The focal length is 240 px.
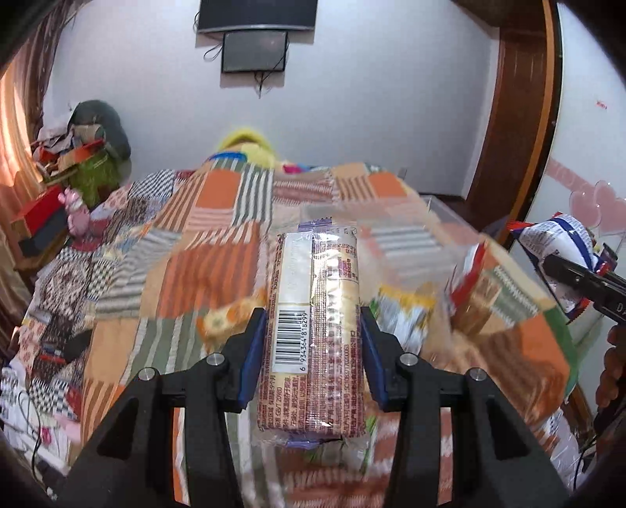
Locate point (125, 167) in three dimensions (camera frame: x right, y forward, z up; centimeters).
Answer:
(-134.0, 124.1, 61.3)

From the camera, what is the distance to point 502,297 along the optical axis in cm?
28.5

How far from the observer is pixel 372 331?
0.092 metres

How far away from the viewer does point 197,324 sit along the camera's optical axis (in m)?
0.261

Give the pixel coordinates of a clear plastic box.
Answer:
(442, 211)

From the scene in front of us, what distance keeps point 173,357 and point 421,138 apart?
6.728 ft

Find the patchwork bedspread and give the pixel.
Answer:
[195,274]

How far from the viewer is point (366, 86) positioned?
1.332 meters

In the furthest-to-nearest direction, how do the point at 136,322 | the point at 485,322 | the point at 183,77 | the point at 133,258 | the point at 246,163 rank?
the point at 183,77
the point at 246,163
the point at 133,258
the point at 136,322
the point at 485,322

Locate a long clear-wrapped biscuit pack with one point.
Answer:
[315,313]

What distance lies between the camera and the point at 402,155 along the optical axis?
1.727 metres

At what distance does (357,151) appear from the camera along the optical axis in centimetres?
163.9

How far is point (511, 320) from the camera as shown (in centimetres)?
24.6

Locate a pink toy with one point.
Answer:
(76, 211)

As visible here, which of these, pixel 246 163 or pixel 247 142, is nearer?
pixel 246 163

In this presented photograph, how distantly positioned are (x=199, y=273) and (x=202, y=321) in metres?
0.107

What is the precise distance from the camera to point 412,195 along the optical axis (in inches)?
27.38

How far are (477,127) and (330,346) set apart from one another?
8.145 feet

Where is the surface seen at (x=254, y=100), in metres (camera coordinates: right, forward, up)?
(-0.372, 1.263, 0.963)

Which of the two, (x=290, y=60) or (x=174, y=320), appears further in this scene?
(x=290, y=60)

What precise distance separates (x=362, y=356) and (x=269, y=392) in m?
0.041
